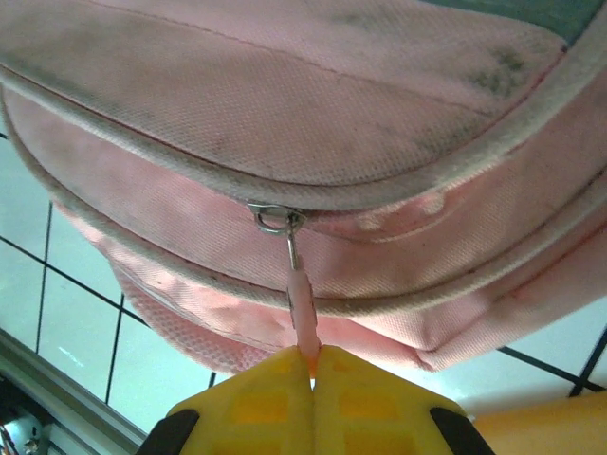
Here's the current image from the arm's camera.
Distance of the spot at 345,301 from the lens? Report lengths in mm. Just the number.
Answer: 107
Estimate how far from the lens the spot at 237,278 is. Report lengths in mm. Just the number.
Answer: 109
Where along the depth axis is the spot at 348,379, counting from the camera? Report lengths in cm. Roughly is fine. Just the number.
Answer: 7
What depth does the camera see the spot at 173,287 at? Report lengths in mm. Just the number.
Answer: 136
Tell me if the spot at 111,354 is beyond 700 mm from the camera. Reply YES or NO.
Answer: NO
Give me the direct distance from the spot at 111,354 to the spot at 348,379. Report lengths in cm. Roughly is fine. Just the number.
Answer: 32
